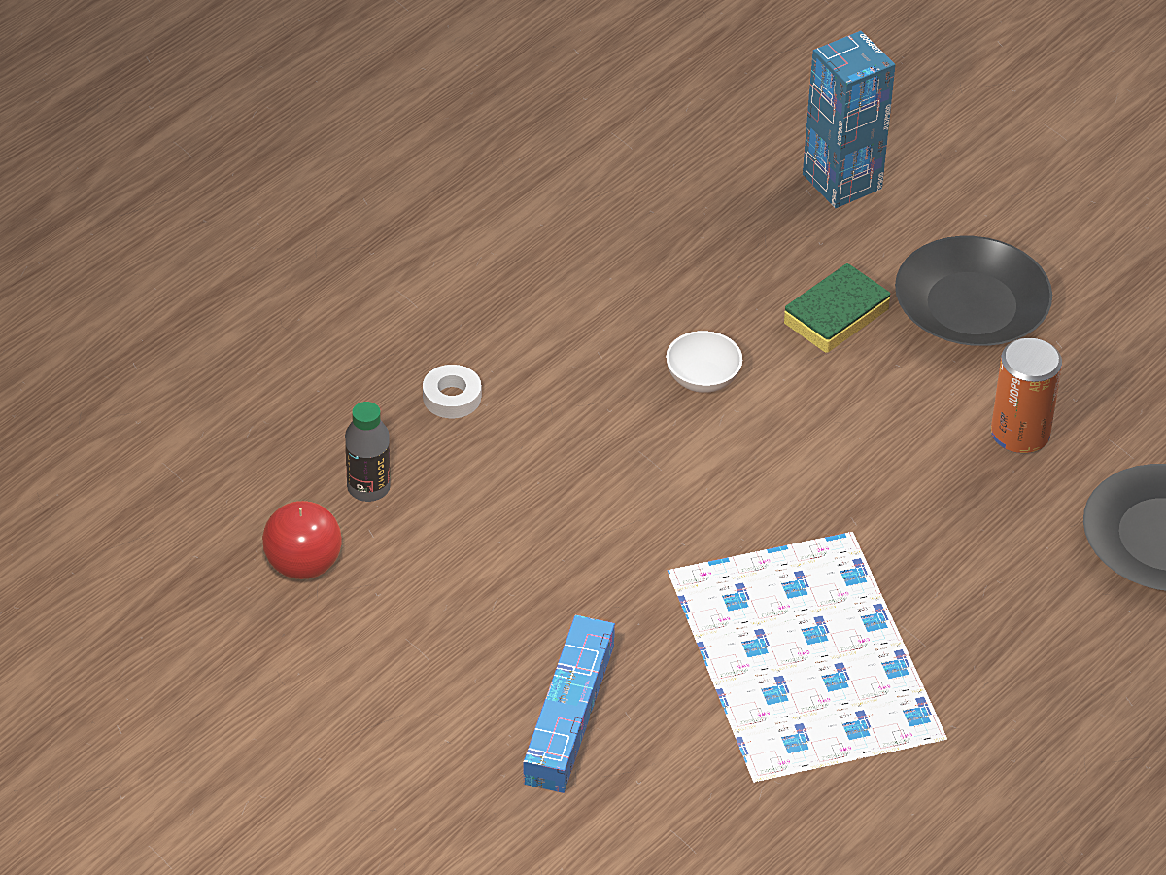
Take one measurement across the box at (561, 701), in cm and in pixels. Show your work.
True size ≈ 4.8 cm
Edge pixels: (546, 696), (591, 711)
Apparent size = √((591 − 546)² + (711 − 696)²) = 47 px
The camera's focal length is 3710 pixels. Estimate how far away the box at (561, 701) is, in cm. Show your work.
Distance = focal length × true size / apparent size = 3710 × 4.8 / 47 = 378.9 cm
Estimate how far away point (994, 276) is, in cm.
428.3
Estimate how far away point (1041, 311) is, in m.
4.222
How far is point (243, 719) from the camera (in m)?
3.817
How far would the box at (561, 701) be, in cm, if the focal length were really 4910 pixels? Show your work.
Distance = focal length × true size / apparent size = 4910 × 4.8 / 47 = 501.4 cm
